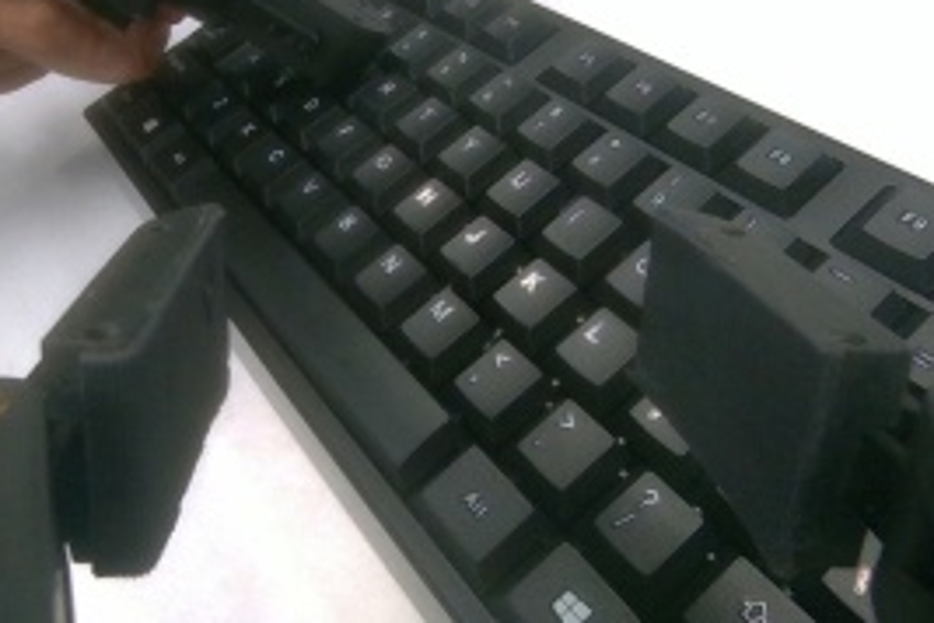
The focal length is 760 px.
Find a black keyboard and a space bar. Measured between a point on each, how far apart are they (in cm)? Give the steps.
Black keyboard: at (442, 197), depth ~ 18.8 cm
Space bar: at (379, 404), depth ~ 16.0 cm
Gap in the image plane ~ 4.6 cm
Depth gap = 18.8 - 16.0 = 2.8 cm
Total distance = sqrt(gap in the image plane**2 + depth gap**2) = sqrt(4.6**2 + 2.8**2) = 5.4 cm
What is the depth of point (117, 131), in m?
0.260
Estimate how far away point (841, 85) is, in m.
0.202
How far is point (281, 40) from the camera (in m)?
0.223
